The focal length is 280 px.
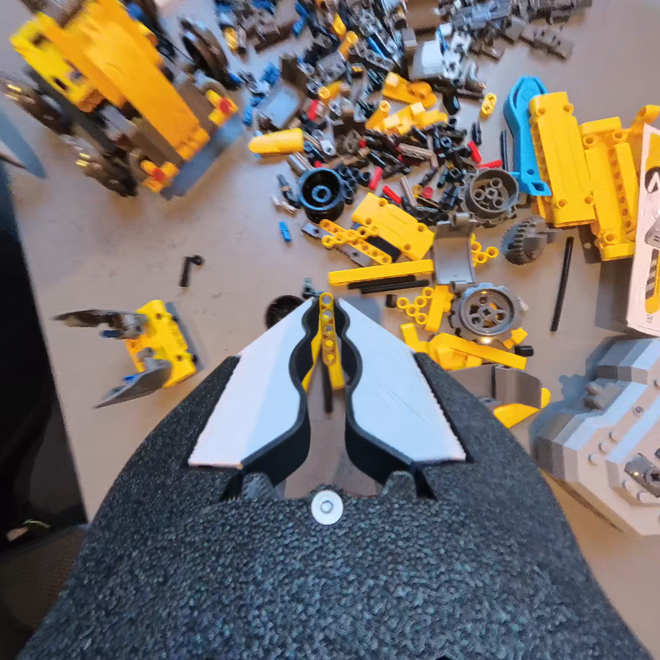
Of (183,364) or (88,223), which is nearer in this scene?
(183,364)

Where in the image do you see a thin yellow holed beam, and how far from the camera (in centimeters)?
[328, 336], 14.7 centimeters

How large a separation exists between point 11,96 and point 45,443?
1.000ft

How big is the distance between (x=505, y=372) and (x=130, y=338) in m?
0.232

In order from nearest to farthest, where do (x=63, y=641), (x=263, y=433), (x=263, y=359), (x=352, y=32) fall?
(x=63, y=641) < (x=263, y=433) < (x=263, y=359) < (x=352, y=32)

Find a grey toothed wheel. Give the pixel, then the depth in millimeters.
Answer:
[485, 314], 177 millimeters

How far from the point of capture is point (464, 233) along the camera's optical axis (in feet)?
0.591

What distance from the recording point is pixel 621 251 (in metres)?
0.166

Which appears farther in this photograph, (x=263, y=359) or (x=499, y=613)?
(x=263, y=359)

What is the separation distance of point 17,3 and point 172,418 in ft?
1.395

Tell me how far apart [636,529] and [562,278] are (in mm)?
140

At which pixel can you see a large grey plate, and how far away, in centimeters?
[607, 428], 14.3 centimeters

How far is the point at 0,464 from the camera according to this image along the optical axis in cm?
27.2

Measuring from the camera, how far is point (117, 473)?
195 millimetres

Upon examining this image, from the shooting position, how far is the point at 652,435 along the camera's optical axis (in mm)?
138

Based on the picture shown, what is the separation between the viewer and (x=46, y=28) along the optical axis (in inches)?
5.44

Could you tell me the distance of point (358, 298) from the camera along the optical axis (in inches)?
7.70

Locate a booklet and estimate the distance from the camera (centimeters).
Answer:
(646, 232), 16.4 centimeters

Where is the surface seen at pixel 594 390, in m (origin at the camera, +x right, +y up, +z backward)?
(0.148, -0.034, -0.155)

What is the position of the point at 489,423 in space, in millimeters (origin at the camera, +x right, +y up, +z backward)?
(42, -24, -73)

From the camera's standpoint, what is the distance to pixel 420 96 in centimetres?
20.2
